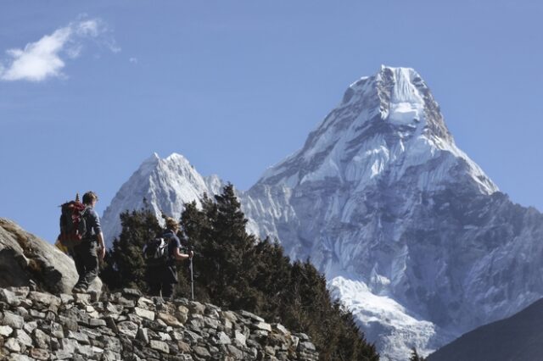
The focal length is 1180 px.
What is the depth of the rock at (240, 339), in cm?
2656.2
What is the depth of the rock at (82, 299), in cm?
2350.0
